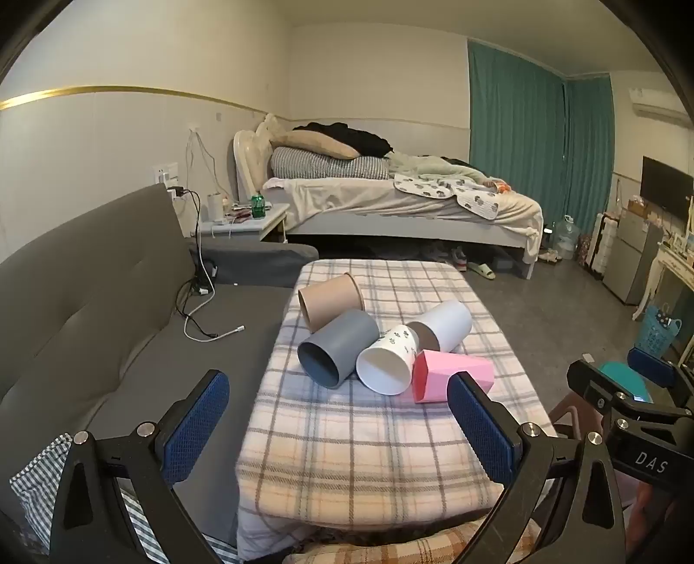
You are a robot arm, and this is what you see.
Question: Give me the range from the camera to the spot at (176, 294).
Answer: 848 mm

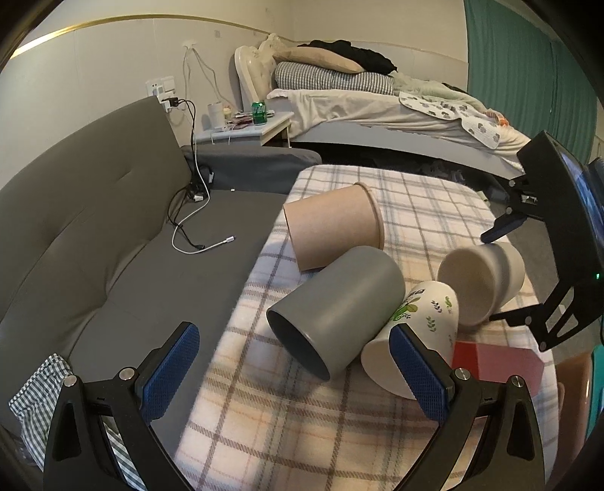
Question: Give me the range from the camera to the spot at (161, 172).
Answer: 677 mm

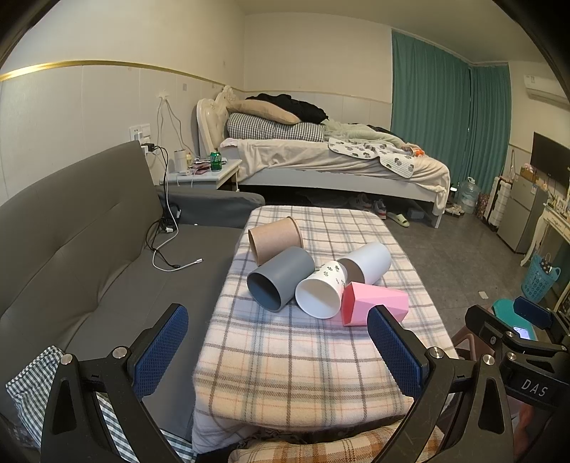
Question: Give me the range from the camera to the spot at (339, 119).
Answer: 2609 mm

